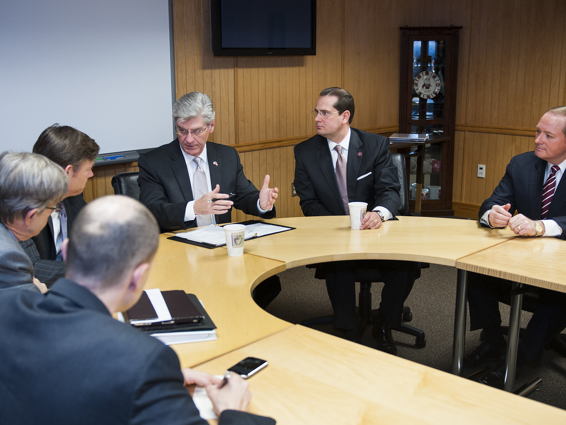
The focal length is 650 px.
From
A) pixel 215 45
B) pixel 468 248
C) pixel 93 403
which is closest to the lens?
pixel 93 403

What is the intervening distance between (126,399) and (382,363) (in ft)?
2.95

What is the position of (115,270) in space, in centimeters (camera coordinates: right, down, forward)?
(-32, 11, 123)

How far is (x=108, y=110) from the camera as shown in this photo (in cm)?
423

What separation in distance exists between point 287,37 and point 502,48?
7.47ft

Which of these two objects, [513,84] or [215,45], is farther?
[513,84]

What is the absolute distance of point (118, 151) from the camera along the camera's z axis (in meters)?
4.32

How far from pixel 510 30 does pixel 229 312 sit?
5.07 meters

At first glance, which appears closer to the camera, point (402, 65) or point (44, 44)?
point (44, 44)

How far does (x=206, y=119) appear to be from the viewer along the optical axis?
328 centimetres

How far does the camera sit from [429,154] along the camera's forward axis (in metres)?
6.56

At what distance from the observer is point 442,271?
5.14 m

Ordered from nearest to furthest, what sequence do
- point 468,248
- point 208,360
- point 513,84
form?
point 208,360 < point 468,248 < point 513,84

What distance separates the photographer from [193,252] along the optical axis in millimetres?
2772

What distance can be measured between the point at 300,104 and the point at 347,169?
206cm

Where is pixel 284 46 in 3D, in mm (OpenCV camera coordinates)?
(15, -1338, 5255)

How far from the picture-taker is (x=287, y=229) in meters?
3.15

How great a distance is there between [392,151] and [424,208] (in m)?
0.88

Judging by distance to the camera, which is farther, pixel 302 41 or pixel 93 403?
pixel 302 41

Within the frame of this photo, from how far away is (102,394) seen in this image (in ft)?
3.53

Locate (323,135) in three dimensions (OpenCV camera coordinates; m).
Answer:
(0.22, -0.43, 3.65)

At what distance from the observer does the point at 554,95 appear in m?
5.93

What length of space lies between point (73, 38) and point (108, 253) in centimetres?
318
